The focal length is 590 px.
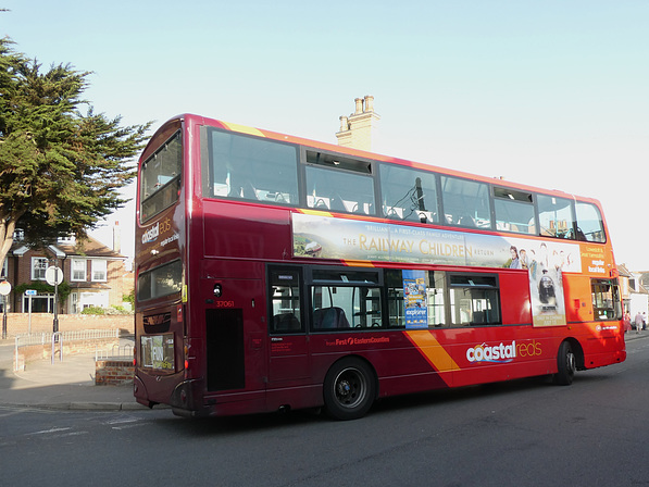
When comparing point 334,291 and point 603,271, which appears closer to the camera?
point 334,291

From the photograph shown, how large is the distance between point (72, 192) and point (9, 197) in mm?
3318

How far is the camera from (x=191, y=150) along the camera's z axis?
811 cm

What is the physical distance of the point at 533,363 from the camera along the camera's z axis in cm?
1211

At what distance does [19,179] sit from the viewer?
102 feet

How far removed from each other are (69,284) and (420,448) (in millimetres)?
50056

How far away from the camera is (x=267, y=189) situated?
28.6 feet

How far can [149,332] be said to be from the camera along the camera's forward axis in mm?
8847

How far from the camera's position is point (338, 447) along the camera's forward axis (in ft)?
23.1

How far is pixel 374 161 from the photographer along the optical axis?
399 inches

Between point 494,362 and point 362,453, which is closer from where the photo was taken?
point 362,453

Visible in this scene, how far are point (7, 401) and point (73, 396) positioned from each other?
1.26 m

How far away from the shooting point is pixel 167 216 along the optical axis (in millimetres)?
8453

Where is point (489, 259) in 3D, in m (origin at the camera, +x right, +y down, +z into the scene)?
(3.25, 0.31, 11.59)

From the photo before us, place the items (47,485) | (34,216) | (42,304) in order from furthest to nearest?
1. (42,304)
2. (34,216)
3. (47,485)

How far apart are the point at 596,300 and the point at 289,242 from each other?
8805 mm

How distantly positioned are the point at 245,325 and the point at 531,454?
3.95 meters

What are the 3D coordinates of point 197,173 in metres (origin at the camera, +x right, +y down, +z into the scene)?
(-1.74, -0.96, 8.11)

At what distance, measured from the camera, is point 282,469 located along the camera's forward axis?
6.07 m

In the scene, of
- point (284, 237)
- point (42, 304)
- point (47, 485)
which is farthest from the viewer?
point (42, 304)

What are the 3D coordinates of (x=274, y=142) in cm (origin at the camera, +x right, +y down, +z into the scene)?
(-75, -151, 892)

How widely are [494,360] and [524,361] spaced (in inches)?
40.6

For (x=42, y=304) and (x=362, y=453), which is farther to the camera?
(x=42, y=304)
